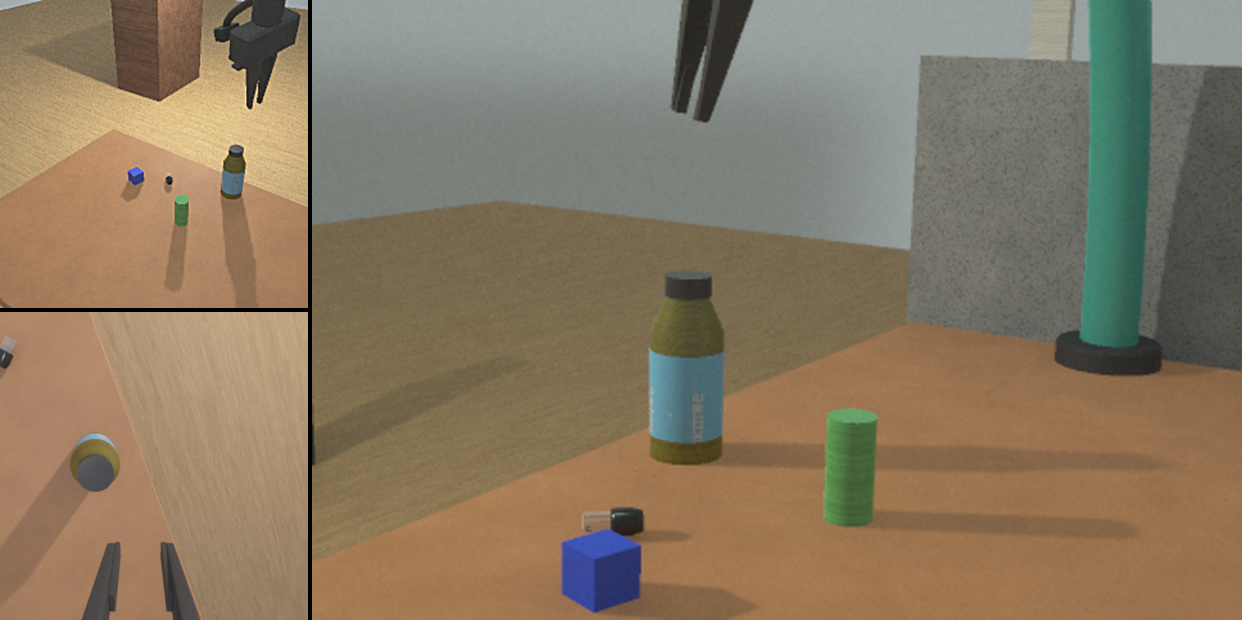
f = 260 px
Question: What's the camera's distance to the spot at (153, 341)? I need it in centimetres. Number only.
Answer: 91.3

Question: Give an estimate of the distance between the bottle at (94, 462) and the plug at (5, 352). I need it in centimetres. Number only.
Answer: 16.9

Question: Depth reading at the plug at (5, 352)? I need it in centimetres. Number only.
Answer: 26.6

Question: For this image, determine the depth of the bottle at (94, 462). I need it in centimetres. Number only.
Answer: 20.8

